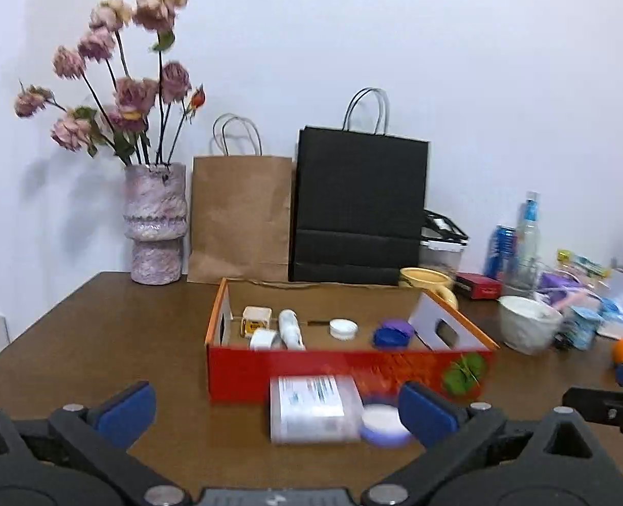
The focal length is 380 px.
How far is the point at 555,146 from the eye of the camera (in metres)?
0.85

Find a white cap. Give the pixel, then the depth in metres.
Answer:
(342, 328), 0.556 metres

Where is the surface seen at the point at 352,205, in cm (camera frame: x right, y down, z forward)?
(7.8, -9.1, 72.7)

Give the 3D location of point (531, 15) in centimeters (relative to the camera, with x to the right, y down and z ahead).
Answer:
(61.4, -66.6, 76.6)

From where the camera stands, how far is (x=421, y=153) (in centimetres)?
71.7

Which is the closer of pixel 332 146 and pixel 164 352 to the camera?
pixel 164 352

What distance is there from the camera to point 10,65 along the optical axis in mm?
652

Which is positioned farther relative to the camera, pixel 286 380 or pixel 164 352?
pixel 164 352

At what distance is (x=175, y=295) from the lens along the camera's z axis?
26.53 inches

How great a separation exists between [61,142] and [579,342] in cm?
99.8

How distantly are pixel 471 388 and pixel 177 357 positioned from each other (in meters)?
0.37

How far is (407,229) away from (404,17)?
505 mm

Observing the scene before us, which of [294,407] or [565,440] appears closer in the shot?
[565,440]

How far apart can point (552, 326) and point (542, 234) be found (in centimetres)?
48.9

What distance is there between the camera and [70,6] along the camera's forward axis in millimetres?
646

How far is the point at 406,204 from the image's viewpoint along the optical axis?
2.410 feet

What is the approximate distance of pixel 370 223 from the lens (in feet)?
2.42

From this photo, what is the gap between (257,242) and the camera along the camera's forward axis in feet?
2.47

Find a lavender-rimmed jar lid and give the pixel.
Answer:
[383,425]

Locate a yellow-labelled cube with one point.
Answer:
(256, 319)
